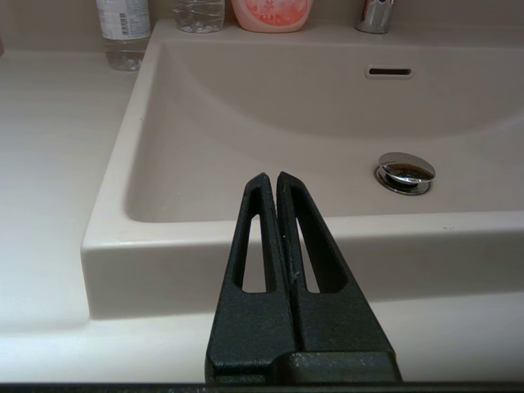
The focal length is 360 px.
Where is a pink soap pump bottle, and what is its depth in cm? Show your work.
Position in the image: (264, 15)
Opposite edges: (236, 16), (308, 16)
Span in the image = 308 − 236 = 72 px
Physical span ≈ 9.2 cm
Depth = focal length × physical span / span in the image = 360 × 9.2 / 72 = 46.0 cm
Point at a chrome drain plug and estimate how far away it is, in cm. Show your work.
Position in the image: (405, 172)
Opposite edges: (378, 164), (431, 182)
Span in the image = √((431 − 378)² + (182 − 164)²) = 56 px
Physical span ≈ 6.1 cm
Depth = focal length × physical span / span in the image = 360 × 6.1 / 56 = 39.2 cm
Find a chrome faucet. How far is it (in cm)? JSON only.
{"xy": [373, 22], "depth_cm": 47.7}
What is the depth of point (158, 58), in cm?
35.2
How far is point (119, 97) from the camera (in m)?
0.401
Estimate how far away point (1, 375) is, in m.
0.167
